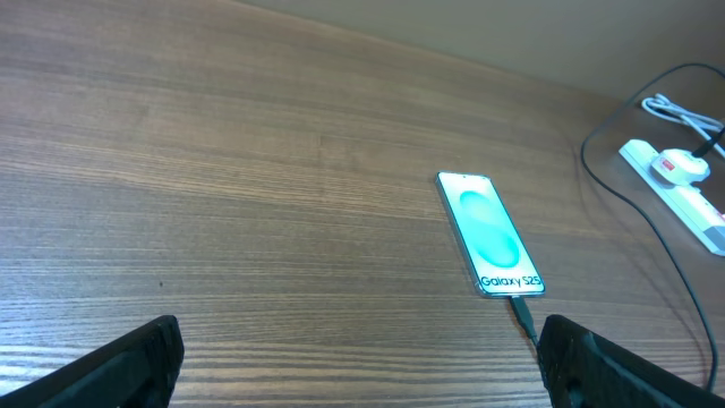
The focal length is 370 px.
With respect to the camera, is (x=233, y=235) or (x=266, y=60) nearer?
(x=233, y=235)

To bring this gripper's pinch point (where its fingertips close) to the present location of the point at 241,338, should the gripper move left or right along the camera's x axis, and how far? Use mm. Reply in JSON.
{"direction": "left", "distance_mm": 76}

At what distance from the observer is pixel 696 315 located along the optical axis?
38.5cm

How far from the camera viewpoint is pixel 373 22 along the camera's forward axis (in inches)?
22.99

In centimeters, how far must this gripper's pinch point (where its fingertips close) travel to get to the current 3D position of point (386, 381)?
17.0

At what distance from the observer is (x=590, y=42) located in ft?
2.164

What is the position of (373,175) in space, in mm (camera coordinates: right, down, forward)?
(10, -30, 373)

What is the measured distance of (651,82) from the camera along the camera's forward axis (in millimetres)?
741

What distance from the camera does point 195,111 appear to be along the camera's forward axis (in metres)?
0.354

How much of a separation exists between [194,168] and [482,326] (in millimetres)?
271

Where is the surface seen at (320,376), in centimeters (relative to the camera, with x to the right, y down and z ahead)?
(-2.8, 10.9, 23.2)

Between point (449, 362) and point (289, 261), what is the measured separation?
0.139 meters

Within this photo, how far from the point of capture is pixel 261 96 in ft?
1.313

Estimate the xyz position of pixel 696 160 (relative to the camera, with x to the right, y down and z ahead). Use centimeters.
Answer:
(46.7, -6.3, 51.0)

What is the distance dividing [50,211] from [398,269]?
0.834 feet

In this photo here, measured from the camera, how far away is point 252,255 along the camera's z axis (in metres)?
0.273

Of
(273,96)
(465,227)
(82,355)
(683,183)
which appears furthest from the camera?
(683,183)

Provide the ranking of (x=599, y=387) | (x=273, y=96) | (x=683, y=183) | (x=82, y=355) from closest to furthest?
1. (x=599, y=387)
2. (x=82, y=355)
3. (x=273, y=96)
4. (x=683, y=183)

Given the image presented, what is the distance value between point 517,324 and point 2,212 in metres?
0.383

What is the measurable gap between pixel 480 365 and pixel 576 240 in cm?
21.6

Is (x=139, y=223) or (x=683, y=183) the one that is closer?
(x=139, y=223)

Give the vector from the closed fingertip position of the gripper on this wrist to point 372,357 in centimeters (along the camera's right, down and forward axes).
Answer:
(0.7, 7.1, 15.5)

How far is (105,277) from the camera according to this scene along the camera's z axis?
231 mm

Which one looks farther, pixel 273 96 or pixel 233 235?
pixel 273 96

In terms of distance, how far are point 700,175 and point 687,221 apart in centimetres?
6.8

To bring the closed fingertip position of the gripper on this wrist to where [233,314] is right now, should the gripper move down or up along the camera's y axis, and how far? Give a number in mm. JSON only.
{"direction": "down", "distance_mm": 38}

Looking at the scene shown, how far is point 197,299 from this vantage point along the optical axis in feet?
0.786
